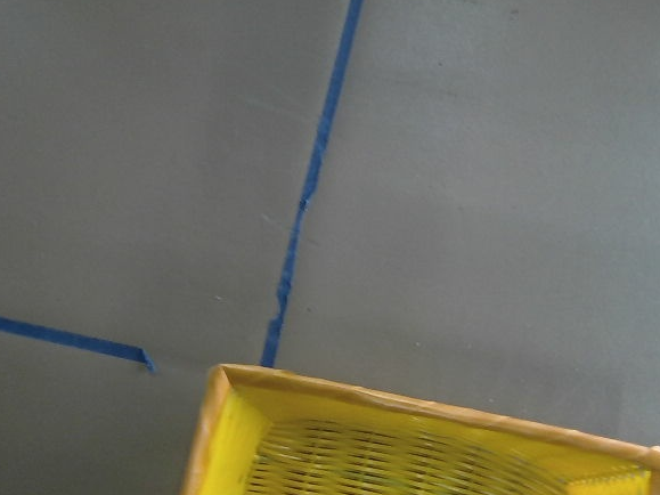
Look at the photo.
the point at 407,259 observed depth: 0.40 m.
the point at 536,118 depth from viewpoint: 0.41 m.
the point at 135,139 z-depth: 0.41 m.
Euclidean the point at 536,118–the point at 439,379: 0.21 m.
